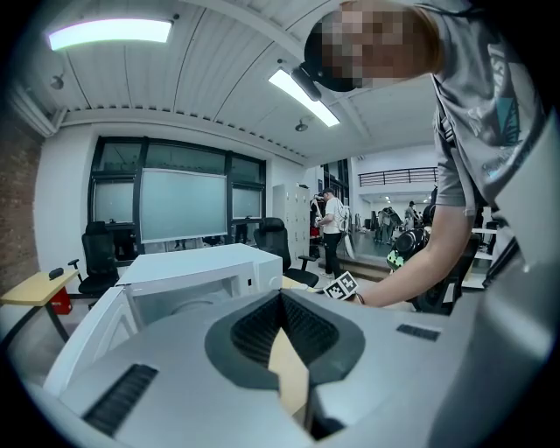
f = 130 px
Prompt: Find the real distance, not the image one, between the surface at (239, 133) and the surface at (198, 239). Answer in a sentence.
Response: The direct distance between the surface at (239, 133) and the surface at (198, 239) works out to 7.4 ft.

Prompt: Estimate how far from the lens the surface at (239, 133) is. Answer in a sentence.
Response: The surface at (239, 133) has a depth from the camera of 7.4 ft.

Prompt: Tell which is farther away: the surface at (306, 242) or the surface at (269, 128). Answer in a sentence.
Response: Of the surface at (306, 242) and the surface at (269, 128), the one farther from the camera is the surface at (306, 242).

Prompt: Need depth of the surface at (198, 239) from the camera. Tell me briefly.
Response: The depth at the surface at (198, 239) is 7.5 ft.

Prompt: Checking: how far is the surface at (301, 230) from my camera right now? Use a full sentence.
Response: The distance from the camera to the surface at (301, 230) comes out to 9.9 ft.

